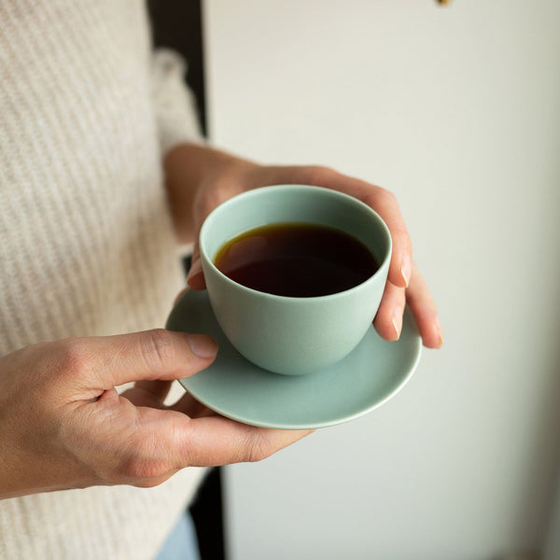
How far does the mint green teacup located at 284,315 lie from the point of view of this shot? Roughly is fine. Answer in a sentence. The mint green teacup located at 284,315 is at a depth of 39 cm.
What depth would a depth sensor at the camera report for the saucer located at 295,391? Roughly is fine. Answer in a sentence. The range from the camera to the saucer located at 295,391 is 43 cm.
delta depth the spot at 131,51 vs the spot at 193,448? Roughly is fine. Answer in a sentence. Seen from the camera, the spot at 131,51 lies further off than the spot at 193,448 by about 14 cm.
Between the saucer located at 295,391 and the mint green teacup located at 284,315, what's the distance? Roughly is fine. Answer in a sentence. From the saucer located at 295,391 to the mint green teacup located at 284,315 it is 6 cm.
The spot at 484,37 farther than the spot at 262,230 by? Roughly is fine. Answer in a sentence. The additional distance from the camera to the spot at 484,37, beyond the spot at 262,230, is 13 cm.
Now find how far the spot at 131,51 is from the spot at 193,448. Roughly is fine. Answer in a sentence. The vector from the spot at 193,448 to the spot at 131,51 has a length of 28 cm.
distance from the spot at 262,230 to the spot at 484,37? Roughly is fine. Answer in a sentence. In the real scene, the spot at 262,230 and the spot at 484,37 are separated by 25 cm, point to point.
